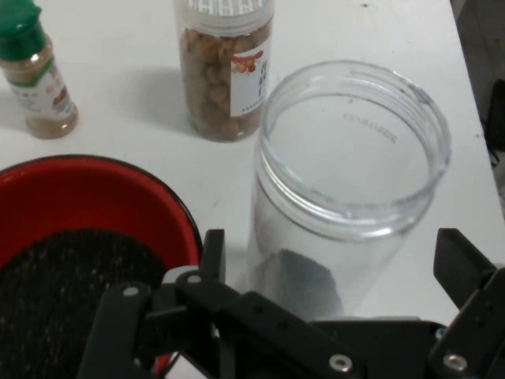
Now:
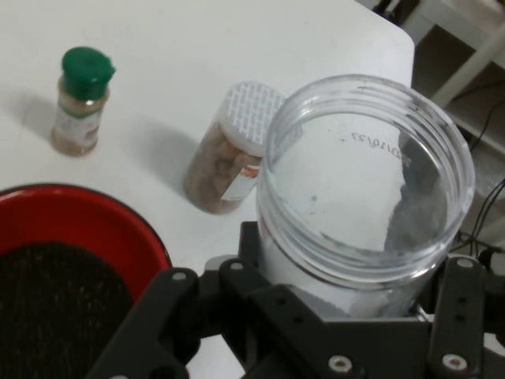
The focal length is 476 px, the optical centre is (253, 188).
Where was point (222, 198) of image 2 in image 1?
[233, 115]
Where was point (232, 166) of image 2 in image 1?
[220, 66]
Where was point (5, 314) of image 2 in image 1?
[6, 327]
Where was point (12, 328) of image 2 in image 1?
[16, 341]
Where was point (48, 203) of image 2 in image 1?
[21, 189]
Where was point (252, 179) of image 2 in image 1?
[251, 74]
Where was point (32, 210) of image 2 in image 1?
[9, 203]
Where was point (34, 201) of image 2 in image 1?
[4, 192]
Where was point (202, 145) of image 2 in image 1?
[182, 62]
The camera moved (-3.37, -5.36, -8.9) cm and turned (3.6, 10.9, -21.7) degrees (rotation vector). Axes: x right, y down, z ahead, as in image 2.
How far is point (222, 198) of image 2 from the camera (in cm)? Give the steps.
Same point in image 1: (233, 115)
Lens distortion: small
With the camera's turn undone = (233, 115) rotated by (-3.6, -10.9, 21.7) degrees = (167, 124)
Shift in y = 124 - 198 = -74 px
Pixels from centre = 124 - 188 = -64 px
Depth = (focal length * move down - pixels from centre * move ahead) / shift = (476 * (-5.36) - (-64) * (-8.9)) / (-74) = (-2551.36 - 569.6) / (-74) = -3120.96 / (-74) = 42.2 cm
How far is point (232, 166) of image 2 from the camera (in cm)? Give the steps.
Same point in image 1: (220, 66)
Lens distortion: small
With the camera's turn undone = (220, 66) rotated by (-3.6, -10.9, 21.7) degrees = (173, 74)
Shift in y = 74 - 166 = -92 px
Pixels from centre = 74 - 188 = -114 px
Depth = (focal length * move down - pixels from centre * move ahead) / shift = (476 * (-5.36) - (-114) * (-8.9)) / (-92) = (-2551.36 - 1014.6) / (-92) = -3565.96 / (-92) = 38.8 cm
